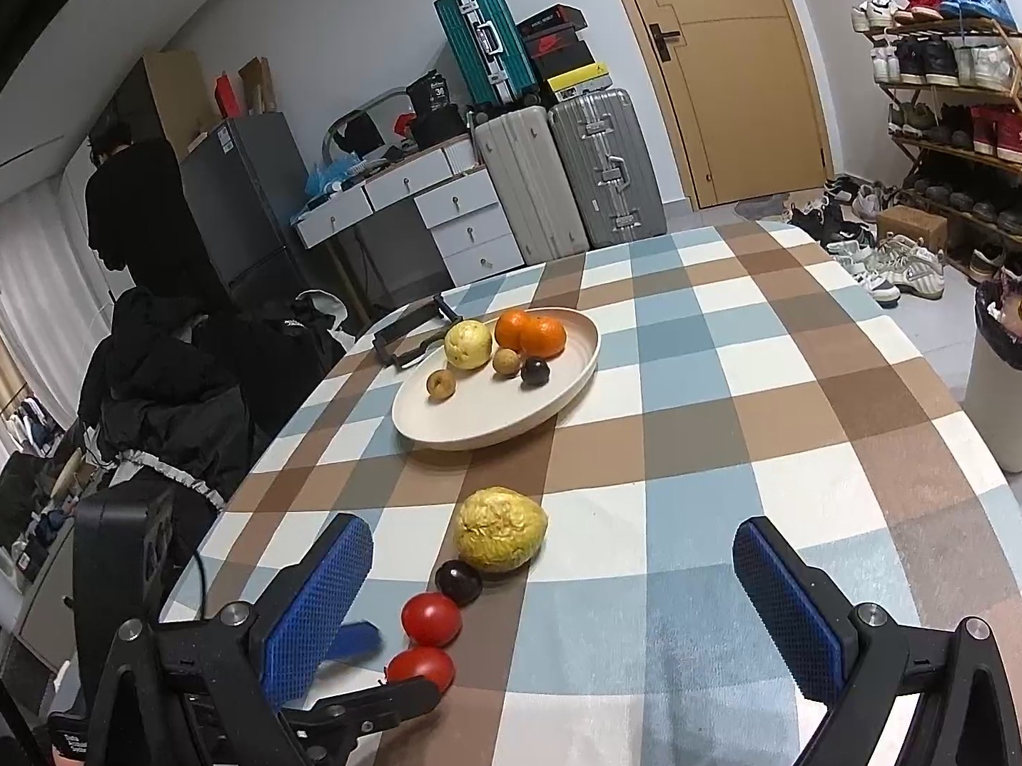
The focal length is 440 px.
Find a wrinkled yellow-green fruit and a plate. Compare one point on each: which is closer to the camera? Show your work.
Wrinkled yellow-green fruit: at (498, 526), depth: about 23.4 cm
Plate: at (490, 407), depth: about 40.8 cm
Compare the depths: 23.4 < 40.8
Closer: wrinkled yellow-green fruit
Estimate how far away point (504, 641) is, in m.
0.217
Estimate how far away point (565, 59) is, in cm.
161.4
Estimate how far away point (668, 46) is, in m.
1.893
